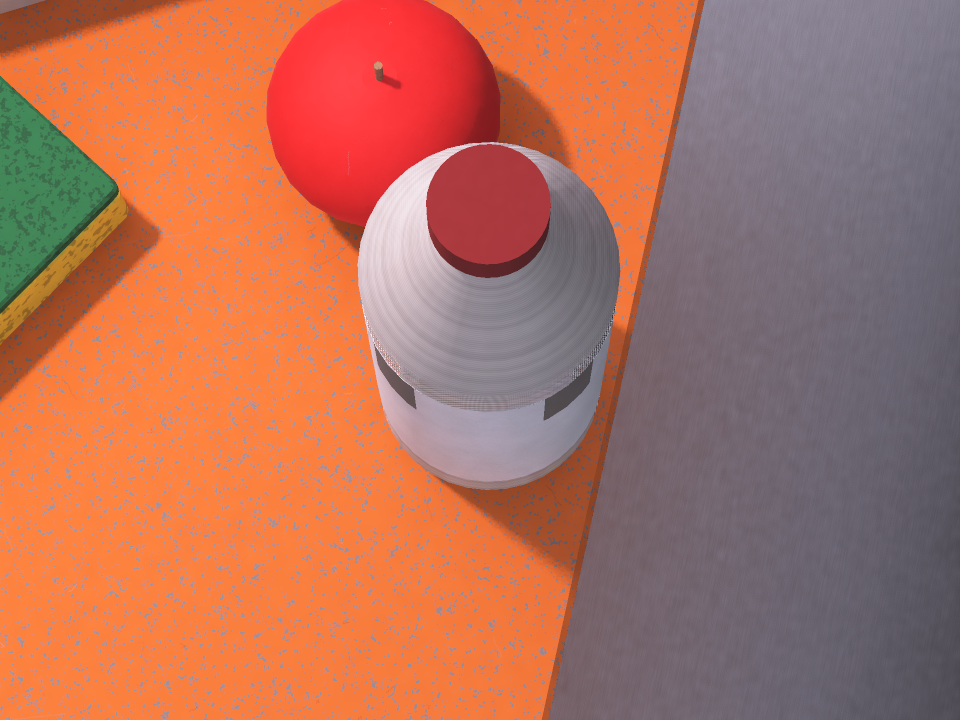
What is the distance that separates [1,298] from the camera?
0.824 metres

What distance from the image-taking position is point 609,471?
177.5 cm

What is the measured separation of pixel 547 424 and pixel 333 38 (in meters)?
0.138

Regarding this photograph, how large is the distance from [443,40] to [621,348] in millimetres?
114

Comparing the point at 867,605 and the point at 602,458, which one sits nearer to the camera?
the point at 602,458

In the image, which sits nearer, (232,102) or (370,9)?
(370,9)

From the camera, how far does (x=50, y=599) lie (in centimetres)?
83.4

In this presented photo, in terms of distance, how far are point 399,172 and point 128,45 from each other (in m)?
0.121

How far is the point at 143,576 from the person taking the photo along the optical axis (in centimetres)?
83.5

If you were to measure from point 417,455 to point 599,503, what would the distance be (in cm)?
95.0

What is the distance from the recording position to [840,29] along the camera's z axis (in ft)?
6.042

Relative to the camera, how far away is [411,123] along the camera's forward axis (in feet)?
2.627

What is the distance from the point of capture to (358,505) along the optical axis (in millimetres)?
840

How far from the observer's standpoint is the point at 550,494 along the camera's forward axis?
2.757 ft

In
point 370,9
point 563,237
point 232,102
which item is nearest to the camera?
point 563,237

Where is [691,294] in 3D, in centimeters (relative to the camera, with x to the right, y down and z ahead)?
(14.0, -4.3, 180.1)

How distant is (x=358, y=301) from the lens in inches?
33.63

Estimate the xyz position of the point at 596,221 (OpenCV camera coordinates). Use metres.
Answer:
(0.030, -0.036, 0.706)

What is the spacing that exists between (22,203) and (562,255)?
0.717 ft

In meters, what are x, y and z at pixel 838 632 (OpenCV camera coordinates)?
(0.231, 0.175, 1.751)

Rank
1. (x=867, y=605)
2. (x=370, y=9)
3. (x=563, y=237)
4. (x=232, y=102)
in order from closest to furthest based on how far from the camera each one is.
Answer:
1. (x=563, y=237)
2. (x=370, y=9)
3. (x=232, y=102)
4. (x=867, y=605)

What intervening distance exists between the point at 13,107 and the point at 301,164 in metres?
0.095
